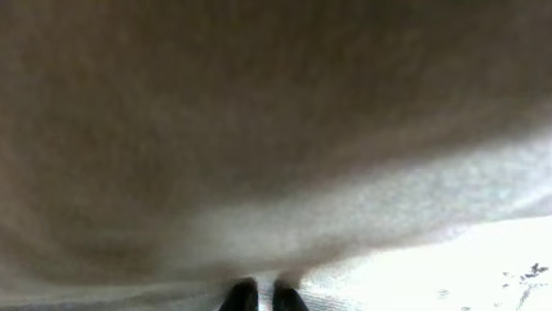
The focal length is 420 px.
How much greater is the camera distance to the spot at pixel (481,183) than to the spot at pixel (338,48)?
2.3 cm
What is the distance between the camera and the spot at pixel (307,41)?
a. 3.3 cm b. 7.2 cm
b
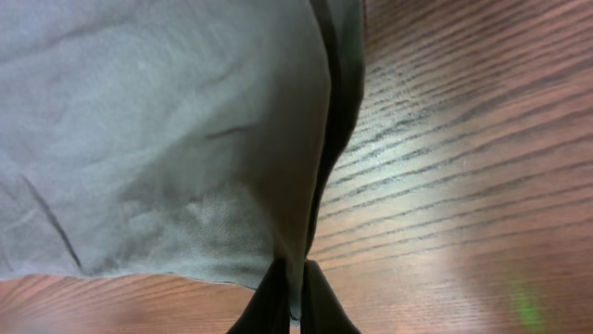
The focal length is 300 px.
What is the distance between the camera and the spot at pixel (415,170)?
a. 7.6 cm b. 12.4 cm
b
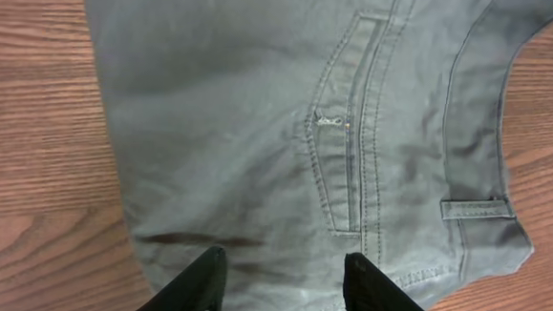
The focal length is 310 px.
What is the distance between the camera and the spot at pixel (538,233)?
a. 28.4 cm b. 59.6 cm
a
